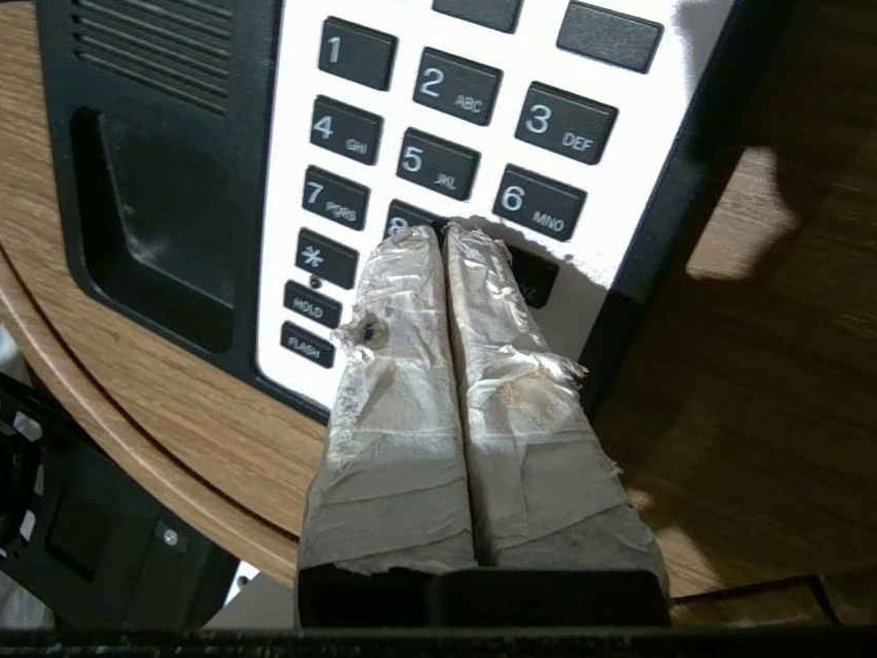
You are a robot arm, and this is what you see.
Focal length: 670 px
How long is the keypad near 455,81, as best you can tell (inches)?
0.6 in
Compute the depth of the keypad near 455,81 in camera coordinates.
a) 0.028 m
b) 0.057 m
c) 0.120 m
c)
